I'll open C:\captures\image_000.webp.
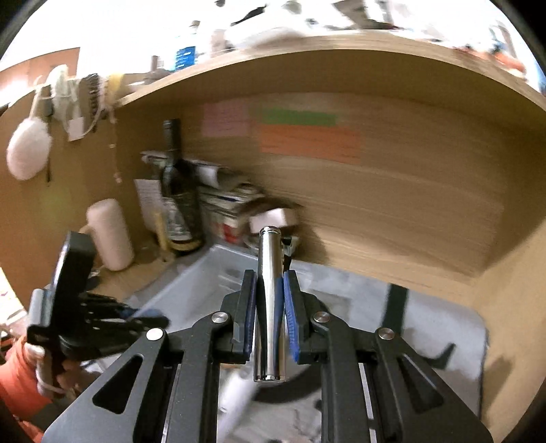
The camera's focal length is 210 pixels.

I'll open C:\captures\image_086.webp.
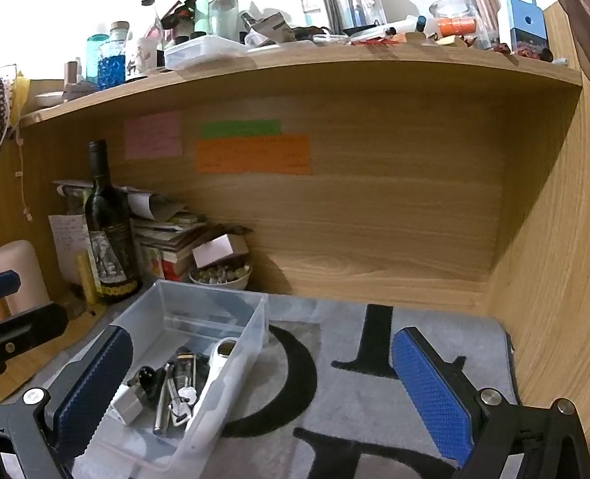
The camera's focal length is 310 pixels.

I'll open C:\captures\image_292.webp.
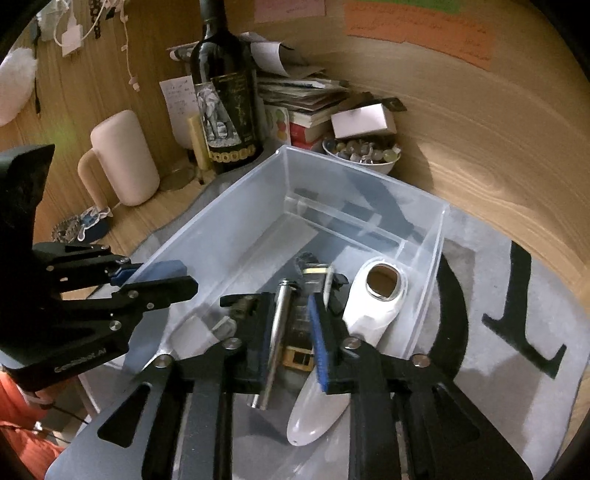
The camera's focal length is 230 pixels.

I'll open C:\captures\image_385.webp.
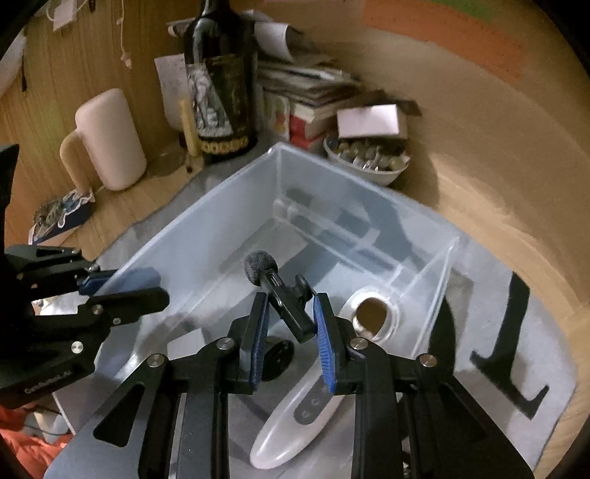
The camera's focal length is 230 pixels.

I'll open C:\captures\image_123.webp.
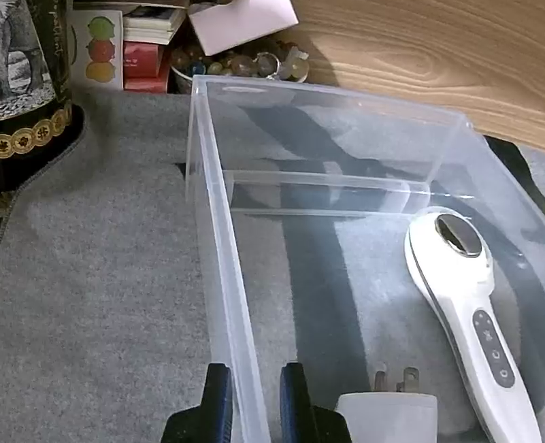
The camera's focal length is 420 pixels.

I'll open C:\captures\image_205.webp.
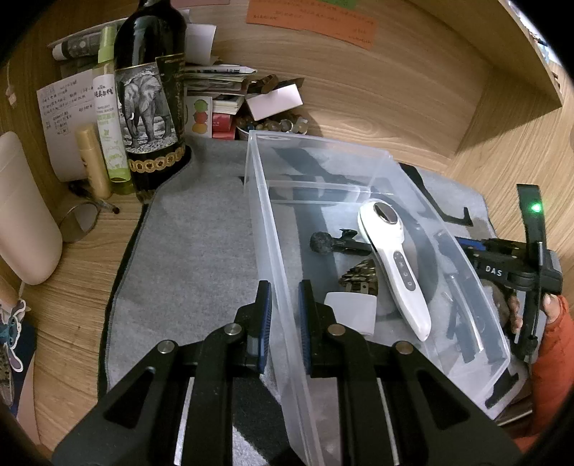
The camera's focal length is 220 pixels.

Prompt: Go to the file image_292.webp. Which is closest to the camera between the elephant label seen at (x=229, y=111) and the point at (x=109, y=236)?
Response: the elephant label seen at (x=229, y=111)

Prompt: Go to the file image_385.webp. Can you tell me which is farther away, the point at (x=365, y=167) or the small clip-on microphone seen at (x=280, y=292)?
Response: the point at (x=365, y=167)

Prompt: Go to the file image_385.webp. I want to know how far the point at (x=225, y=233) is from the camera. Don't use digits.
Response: one hundred eighty-one millimetres

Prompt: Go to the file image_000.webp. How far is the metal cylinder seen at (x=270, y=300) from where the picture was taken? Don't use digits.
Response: one hundred three millimetres

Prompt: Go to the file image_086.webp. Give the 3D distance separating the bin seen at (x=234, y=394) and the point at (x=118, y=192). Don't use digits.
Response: three hundred thirty-eight millimetres

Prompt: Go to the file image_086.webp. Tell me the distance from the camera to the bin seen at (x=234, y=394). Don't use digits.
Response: three hundred three millimetres

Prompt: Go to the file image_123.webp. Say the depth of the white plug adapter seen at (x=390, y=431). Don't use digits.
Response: one hundred twenty-four millimetres

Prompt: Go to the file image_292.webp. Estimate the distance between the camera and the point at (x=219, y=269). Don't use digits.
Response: one hundred ninety-eight millimetres

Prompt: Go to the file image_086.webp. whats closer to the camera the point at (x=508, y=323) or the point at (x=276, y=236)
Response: the point at (x=508, y=323)

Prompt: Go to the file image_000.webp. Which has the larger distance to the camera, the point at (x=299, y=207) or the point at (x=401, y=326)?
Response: the point at (x=299, y=207)

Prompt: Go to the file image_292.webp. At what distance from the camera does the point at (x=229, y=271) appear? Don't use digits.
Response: two hundred eight millimetres

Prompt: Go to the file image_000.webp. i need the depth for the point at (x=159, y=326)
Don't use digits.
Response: two hundred fifteen millimetres

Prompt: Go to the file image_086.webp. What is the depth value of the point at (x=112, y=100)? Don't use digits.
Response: three hundred eight millimetres

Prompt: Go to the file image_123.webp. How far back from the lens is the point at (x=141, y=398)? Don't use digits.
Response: one hundred fifty-one millimetres

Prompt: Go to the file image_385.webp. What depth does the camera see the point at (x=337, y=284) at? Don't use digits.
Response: one hundred ninety-two millimetres

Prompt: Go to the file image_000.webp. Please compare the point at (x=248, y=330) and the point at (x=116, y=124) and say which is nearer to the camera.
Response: the point at (x=248, y=330)

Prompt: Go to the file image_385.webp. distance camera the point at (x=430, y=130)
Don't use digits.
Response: two hundred thirty-five millimetres

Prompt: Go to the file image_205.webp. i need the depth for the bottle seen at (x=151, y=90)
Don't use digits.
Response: one hundred twenty-nine millimetres

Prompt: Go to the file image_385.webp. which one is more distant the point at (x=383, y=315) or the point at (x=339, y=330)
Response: the point at (x=383, y=315)

